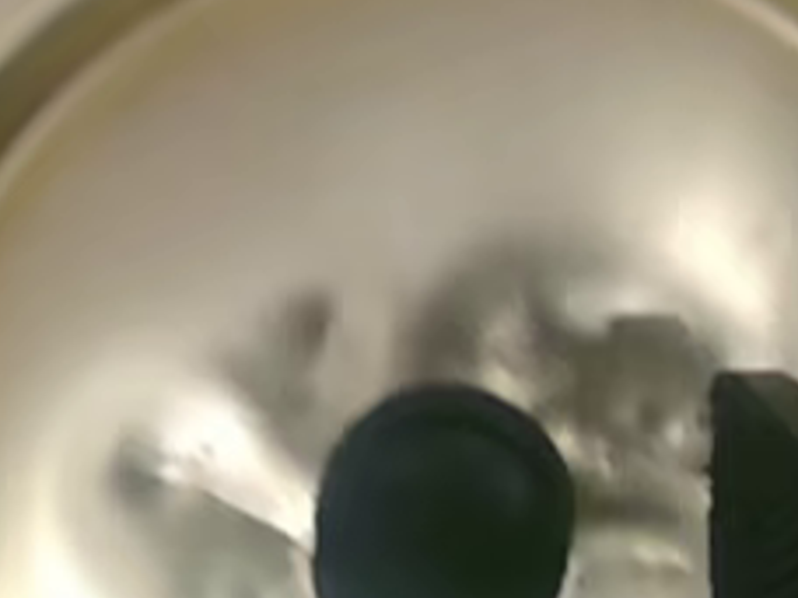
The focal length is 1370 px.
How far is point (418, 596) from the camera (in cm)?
12.4
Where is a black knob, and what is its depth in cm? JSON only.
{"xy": [442, 505], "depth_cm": 12.4}
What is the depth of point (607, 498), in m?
0.148
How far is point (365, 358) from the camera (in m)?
0.152
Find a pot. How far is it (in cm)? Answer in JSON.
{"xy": [537, 82], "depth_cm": 15.7}
